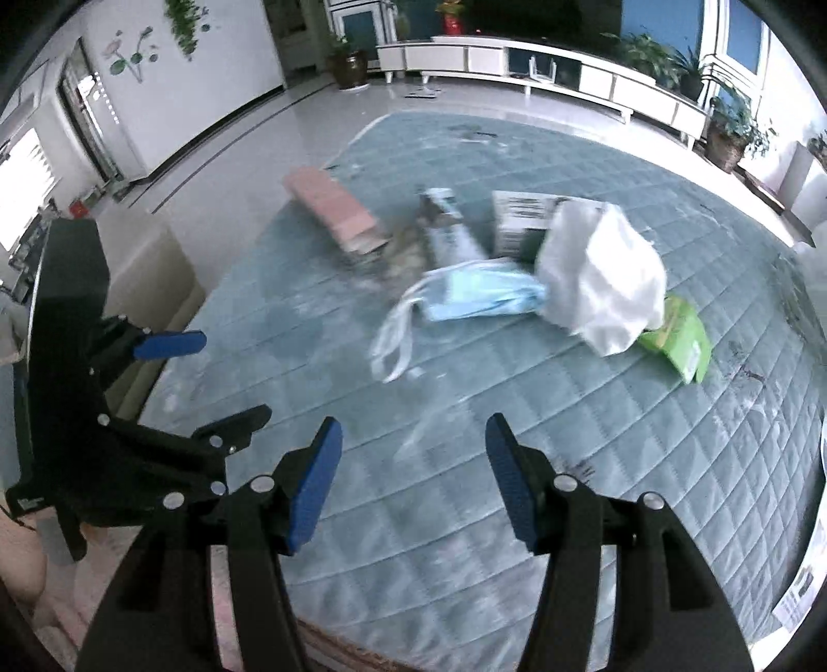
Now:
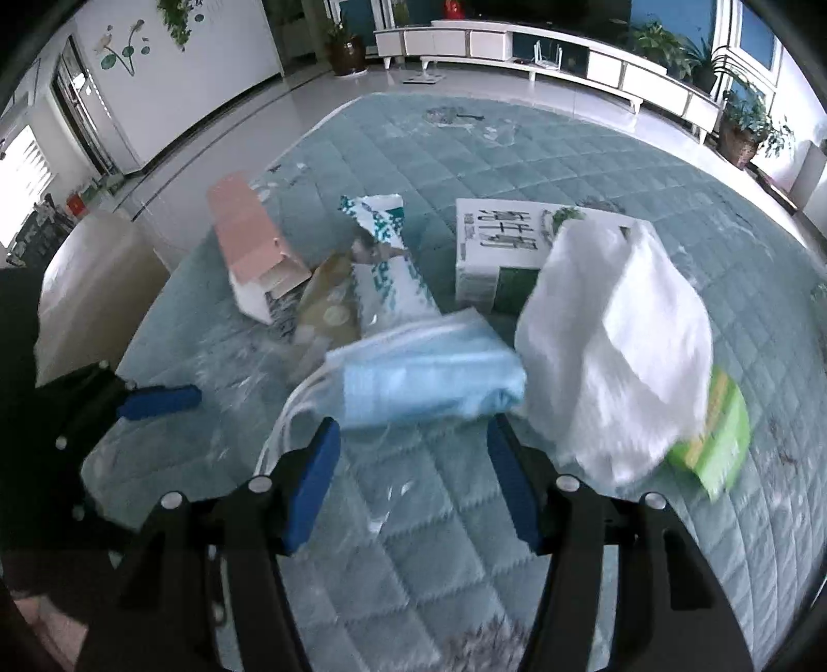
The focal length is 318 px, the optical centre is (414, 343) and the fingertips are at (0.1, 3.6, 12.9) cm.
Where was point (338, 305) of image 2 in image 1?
[416, 255]
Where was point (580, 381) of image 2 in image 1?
[577, 288]
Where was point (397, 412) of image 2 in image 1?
[472, 306]
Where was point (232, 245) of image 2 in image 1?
[331, 214]
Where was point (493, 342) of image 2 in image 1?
[523, 272]
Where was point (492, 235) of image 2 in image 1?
[518, 211]
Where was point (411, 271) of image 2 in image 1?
[466, 233]
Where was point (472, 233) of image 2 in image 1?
[506, 210]
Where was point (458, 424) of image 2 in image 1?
[506, 324]
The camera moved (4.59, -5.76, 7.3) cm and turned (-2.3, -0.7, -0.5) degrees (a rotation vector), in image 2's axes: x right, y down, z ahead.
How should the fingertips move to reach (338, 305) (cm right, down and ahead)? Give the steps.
Match in image 1: (416, 255)
Lens distortion: small
Corrected for the turn = (416, 255) rotated by (2.3, 0.7, 0.5) degrees = (421, 241)
Disparity in x = 421 - 338 = 83 px
Pixels from centre = 421 - 414 = 7 px
Depth = (focal length * move right - pixels from centre * move ahead) / disparity = (318 * 4.59 - 7 * 7.3) / 83 = (1459.62 - 51.1) / 83 = 1408.52 / 83 = 17.0 cm
Right of the camera ≈ -4.2 cm
Down from the camera ≈ -2.1 cm
Offset = (right, down, depth) - fingertips = (-4.2, -2.1, 17.0) - (0.1, 3.6, 12.9) = (-4.3, -5.7, 4.1) cm
If I closed now, would that point be between the fingertips? no
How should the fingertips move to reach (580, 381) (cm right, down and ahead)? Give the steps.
Match in image 1: (577, 288)
Lens distortion: too large to triangulate
Estimated depth ≈ 11.2 cm
Right of the camera ≈ 6.5 cm
Down from the camera ≈ 1.5 cm
Offset = (right, down, depth) - fingertips = (6.5, 1.5, 11.2) - (0.1, 3.6, 12.9) = (6.4, -2.1, -1.7) cm
If I closed now, would that point be between the fingertips? no
